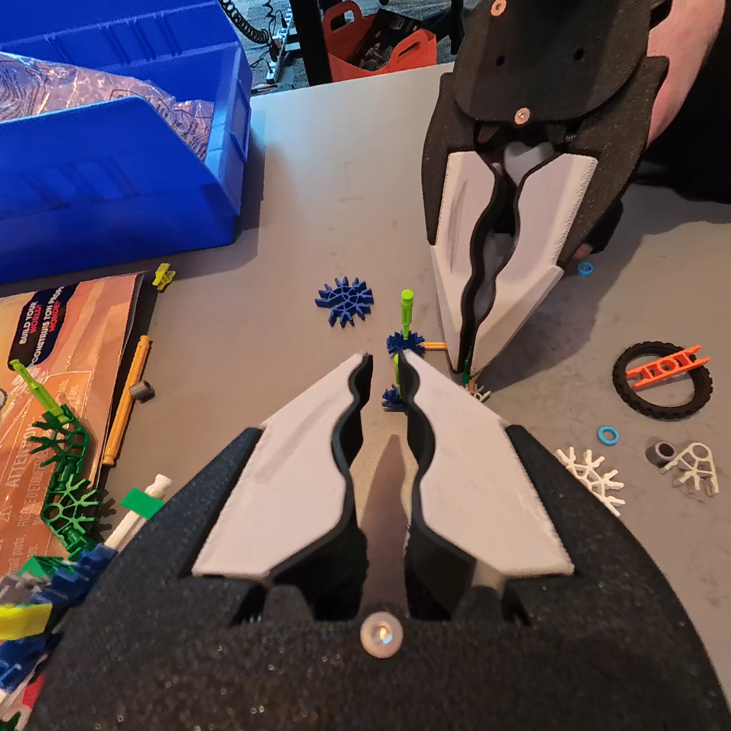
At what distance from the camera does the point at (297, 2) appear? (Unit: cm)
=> Depth: 120.3 cm.
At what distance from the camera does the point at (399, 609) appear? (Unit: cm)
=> Depth: 15.3 cm.
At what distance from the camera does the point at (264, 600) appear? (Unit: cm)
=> Depth: 6.0 cm.
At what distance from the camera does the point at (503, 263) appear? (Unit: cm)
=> Depth: 16.8 cm.
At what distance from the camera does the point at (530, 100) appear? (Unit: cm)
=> Depth: 15.4 cm.
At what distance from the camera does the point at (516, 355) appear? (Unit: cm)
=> Depth: 21.2 cm.
